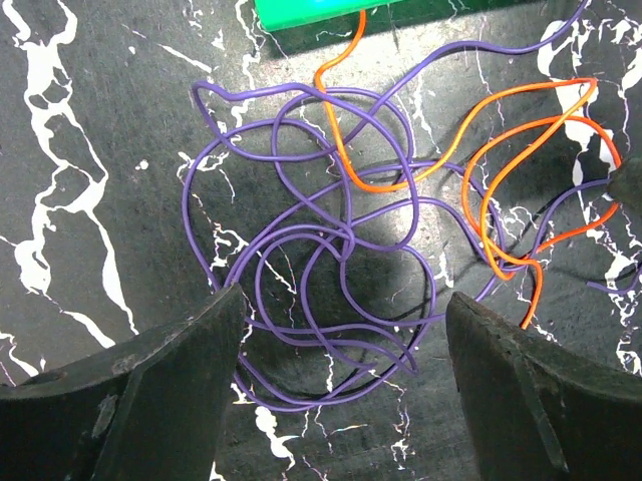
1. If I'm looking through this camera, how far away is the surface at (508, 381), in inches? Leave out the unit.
3.5
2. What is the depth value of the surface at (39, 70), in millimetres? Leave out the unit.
153
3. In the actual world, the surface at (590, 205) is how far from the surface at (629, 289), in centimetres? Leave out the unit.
4.6
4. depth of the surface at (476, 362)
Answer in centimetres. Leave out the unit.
11.0
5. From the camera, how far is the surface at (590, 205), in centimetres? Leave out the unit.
17.7
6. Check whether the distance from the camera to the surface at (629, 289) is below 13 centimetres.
Nope
